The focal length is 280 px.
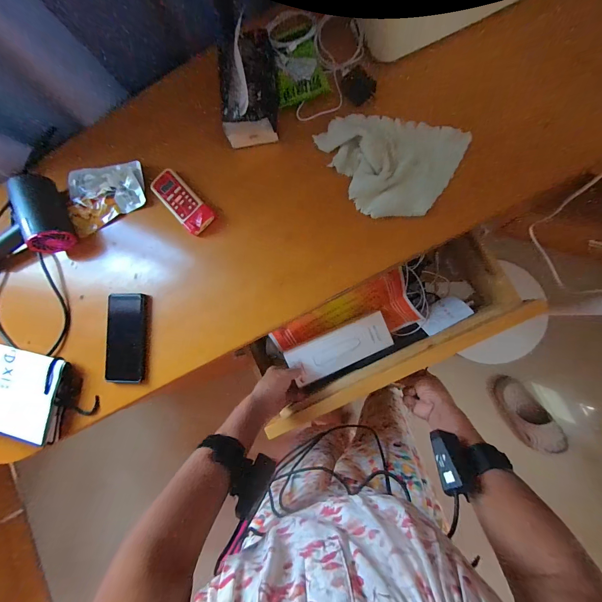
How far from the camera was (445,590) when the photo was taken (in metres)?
0.20

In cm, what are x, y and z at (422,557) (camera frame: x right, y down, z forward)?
(9.8, 20.7, 22.7)

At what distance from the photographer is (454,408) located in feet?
1.42

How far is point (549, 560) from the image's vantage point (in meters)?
0.26

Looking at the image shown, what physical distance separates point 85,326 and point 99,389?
4.85 inches

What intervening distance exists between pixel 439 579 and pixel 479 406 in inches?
43.10

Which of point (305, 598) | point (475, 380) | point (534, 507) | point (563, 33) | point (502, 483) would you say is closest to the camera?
point (305, 598)

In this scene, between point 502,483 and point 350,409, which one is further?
point 350,409

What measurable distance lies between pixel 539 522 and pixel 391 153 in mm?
502

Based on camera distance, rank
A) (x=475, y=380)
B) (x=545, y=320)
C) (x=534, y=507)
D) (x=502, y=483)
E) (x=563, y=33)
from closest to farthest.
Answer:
(x=534, y=507), (x=502, y=483), (x=563, y=33), (x=545, y=320), (x=475, y=380)

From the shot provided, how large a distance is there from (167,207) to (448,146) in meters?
0.48

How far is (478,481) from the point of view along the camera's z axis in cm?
34.6

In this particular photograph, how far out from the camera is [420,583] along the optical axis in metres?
0.21

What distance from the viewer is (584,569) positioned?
0.809 ft

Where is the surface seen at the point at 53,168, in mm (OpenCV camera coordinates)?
(-525, -280, 596)

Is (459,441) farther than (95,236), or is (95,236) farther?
(95,236)

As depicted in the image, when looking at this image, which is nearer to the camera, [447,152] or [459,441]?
[459,441]

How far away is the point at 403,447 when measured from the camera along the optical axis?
540mm

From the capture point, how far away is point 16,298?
562 mm

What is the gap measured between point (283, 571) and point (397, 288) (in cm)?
43.3

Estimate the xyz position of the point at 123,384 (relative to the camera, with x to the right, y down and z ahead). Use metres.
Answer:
(-0.323, 0.152, 0.511)

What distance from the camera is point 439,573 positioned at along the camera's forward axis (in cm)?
21.5

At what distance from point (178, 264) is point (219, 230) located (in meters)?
0.10
